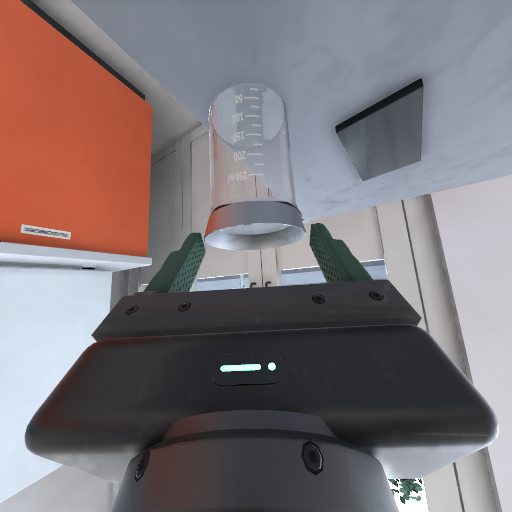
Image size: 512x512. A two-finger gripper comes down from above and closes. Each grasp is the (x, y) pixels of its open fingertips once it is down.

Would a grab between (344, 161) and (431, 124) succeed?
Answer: Yes

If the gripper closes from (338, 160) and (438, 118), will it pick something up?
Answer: Yes

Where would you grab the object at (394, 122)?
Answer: [[341, 162], [436, 120]]

